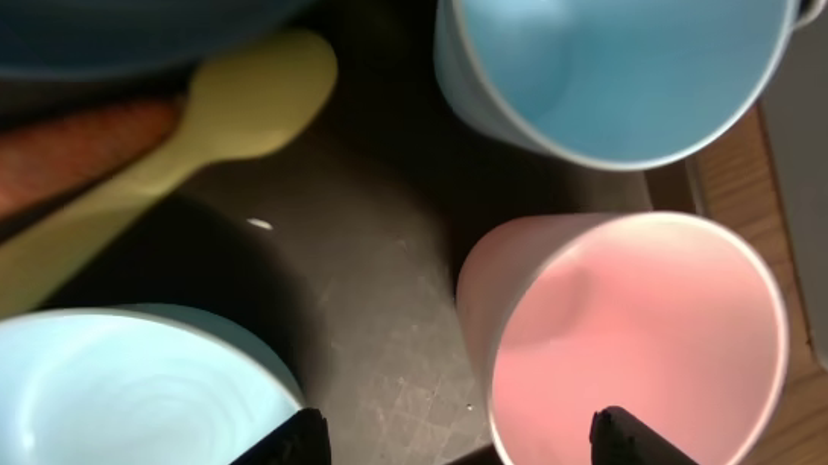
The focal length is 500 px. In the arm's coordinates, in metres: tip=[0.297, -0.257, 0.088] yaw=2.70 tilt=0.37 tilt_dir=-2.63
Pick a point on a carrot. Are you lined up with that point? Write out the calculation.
Carrot: pixel (32, 161)
Spot straight below the gripper: (399, 308)
Offset right in the picture ≈ -0.105 m
Offset up in the picture ≈ 0.052 m
Picture right, in the arm's axes = (cos(yaw), sin(yaw)) = (cos(2.70), sin(2.70)) = (-0.904, 0.427)
Picture up, in the arm's axes = (-sin(yaw), cos(yaw)) = (-0.427, -0.904)
Move = offset right × picture right + offset up × picture up = -0.105 × (-0.904, 0.427) + 0.052 × (-0.427, -0.904) = (0.073, -0.092) m
New position = tip + move = (0.297, -0.257) + (0.073, -0.092) = (0.370, -0.349) m
Distance to move = √(0.073² + (-0.092)²) = 0.117 m
Lined up (within 0.02 m)? 0.117 ≥ 0.02, so no
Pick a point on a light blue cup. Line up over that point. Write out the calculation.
Light blue cup: pixel (681, 61)
Spot straight below the gripper: (399, 308)
Offset right in the picture ≈ 0.063 m
Offset up in the picture ≈ 0.078 m
Picture right, in the arm's axes = (cos(yaw), sin(yaw)) = (cos(2.70), sin(2.70)) = (-0.904, 0.427)
Picture up, in the arm's axes = (-sin(yaw), cos(yaw)) = (-0.427, -0.904)
Move = offset right × picture right + offset up × picture up = 0.063 × (-0.904, 0.427) + 0.078 × (-0.427, -0.904) = (-0.090, -0.044) m
New position = tip + move = (0.297, -0.257) + (-0.090, -0.044) = (0.207, -0.301) m
Distance to move = √((-0.090)² + (-0.044)²) = 0.100 m
Lined up already (within 0.02 m)? 0.100 ≥ 0.02, so no
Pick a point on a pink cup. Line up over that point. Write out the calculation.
Pink cup: pixel (623, 313)
Spot straight below the gripper: (399, 308)
Offset right in the picture ≈ 0.071 m
Offset up in the picture ≈ 0.005 m
Picture right, in the arm's axes = (cos(yaw), sin(yaw)) = (cos(2.70), sin(2.70)) = (-0.904, 0.427)
Picture up, in the arm's axes = (-sin(yaw), cos(yaw)) = (-0.427, -0.904)
Move = offset right × picture right + offset up × picture up = 0.071 × (-0.904, 0.427) + 0.005 × (-0.427, -0.904) = (-0.066, 0.026) m
New position = tip + move = (0.297, -0.257) + (-0.066, 0.026) = (0.231, -0.231) m
Distance to move = √((-0.066)² + 0.026²) = 0.071 m
Lined up already (within 0.02 m)? 0.071 ≥ 0.02, so no
